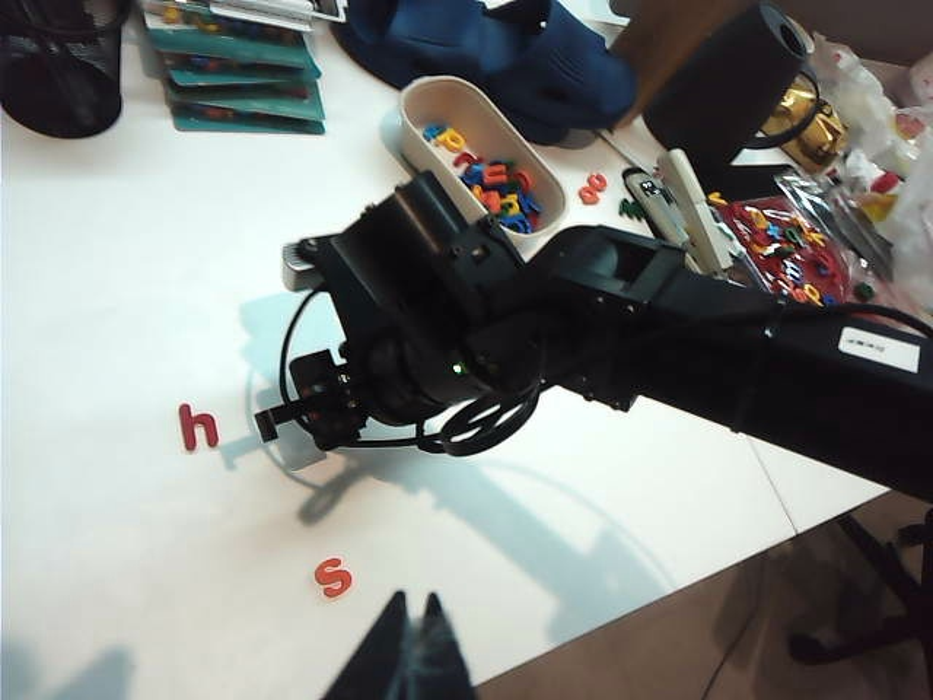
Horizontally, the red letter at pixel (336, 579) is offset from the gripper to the left.
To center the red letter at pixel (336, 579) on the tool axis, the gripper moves 3 inches to the left and 10 inches down.
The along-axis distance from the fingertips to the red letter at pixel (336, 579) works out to 10 inches.
